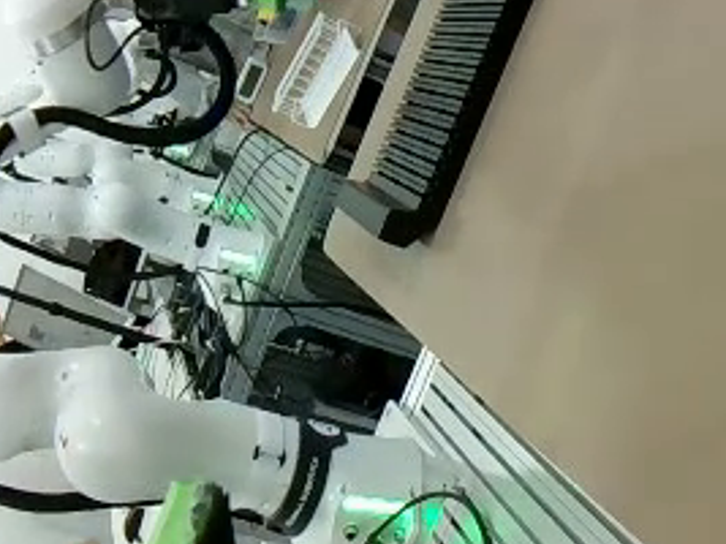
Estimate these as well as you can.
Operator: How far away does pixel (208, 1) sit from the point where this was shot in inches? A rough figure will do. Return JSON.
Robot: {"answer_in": 36}
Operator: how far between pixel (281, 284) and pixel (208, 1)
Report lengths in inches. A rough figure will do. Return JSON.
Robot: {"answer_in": 49}
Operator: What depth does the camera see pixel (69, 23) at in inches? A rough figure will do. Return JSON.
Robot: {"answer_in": 38}
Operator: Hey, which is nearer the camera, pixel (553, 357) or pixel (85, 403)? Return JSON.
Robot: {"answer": "pixel (553, 357)"}
